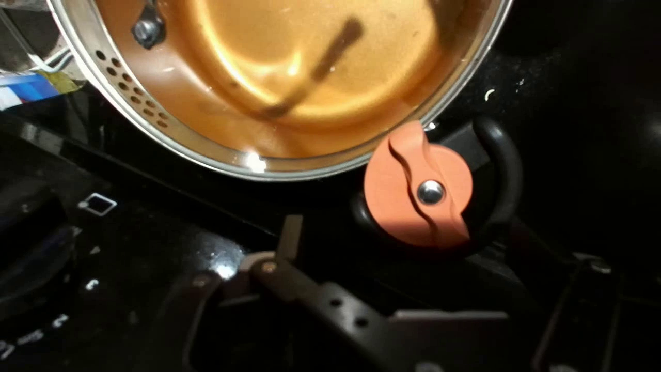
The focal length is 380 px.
Which direction, left or right, in the image should the black loop handle be carried to place it onto the orange-pink seal?
(a) left
(b) right
Answer:
a
With col = int(2 * x / width), which index would the black loop handle get, column 0 or column 1?
(a) column 0
(b) column 1
Answer:
b
